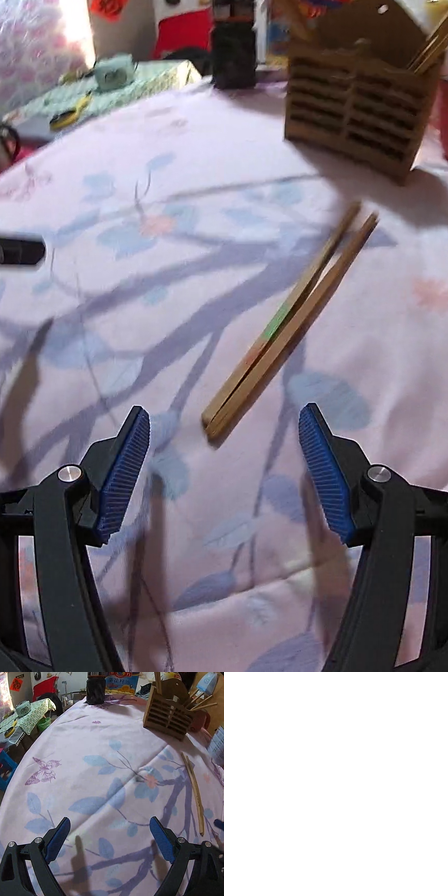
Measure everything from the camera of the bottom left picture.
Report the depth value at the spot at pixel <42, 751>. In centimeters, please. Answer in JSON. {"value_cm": 18.6}
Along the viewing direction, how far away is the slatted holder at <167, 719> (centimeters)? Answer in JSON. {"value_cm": 23.9}
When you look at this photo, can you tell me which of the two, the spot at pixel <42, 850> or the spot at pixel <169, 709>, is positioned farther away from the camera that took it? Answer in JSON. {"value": "spot at pixel <169, 709>"}
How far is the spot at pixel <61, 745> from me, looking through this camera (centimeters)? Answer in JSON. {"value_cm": 20.1}
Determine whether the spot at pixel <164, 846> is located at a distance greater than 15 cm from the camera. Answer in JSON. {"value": false}
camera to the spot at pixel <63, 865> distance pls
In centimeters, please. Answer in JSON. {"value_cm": 9.6}
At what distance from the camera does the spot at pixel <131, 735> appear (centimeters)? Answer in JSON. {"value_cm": 24.8}
